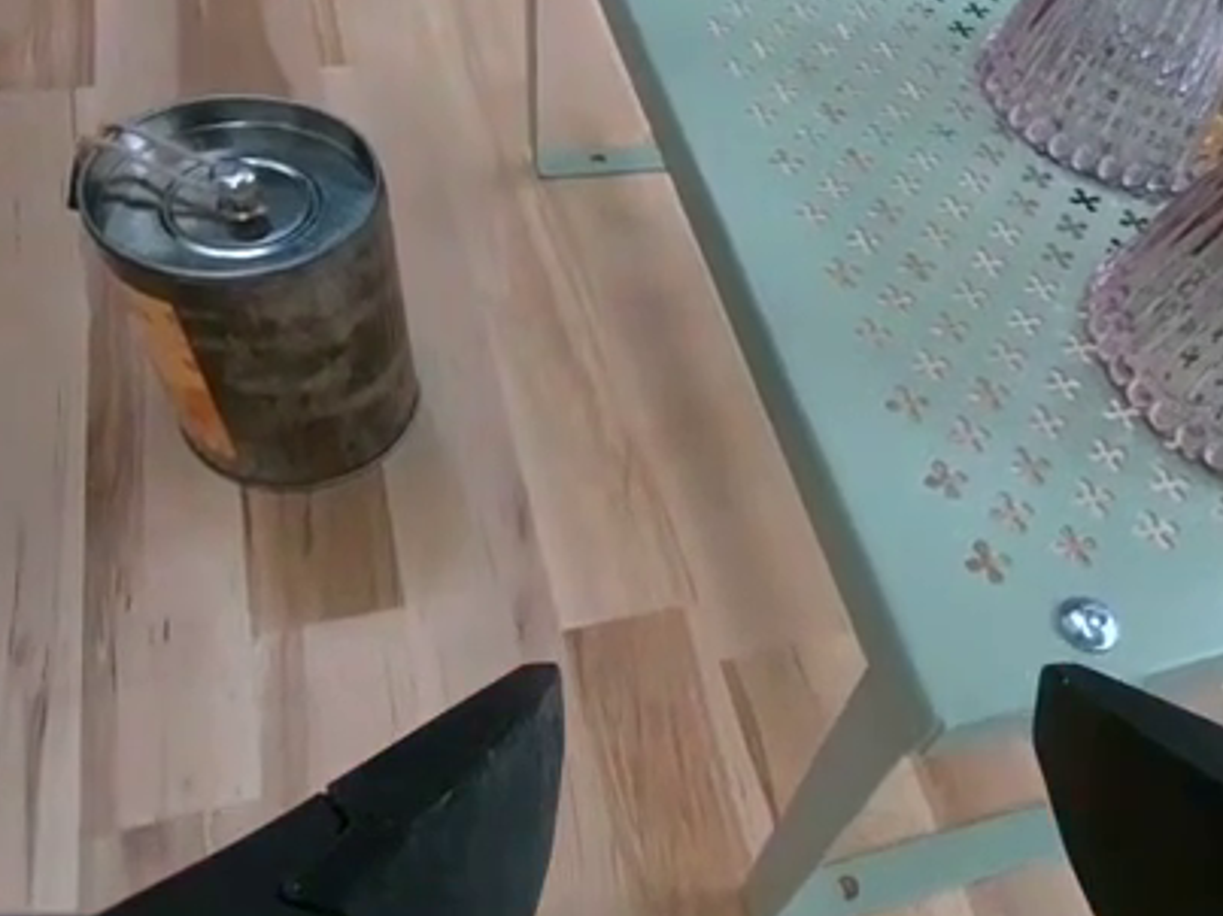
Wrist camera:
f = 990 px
Query: Would nudging the camera leftward bring the tin seen at <232, 201> closer to the middle of the view?
Result: Yes.
Query: If the camera rolled a half turn around its lens axis, which side of the image would the tin seen at <232, 201> be on, right or left?
Result: Right.
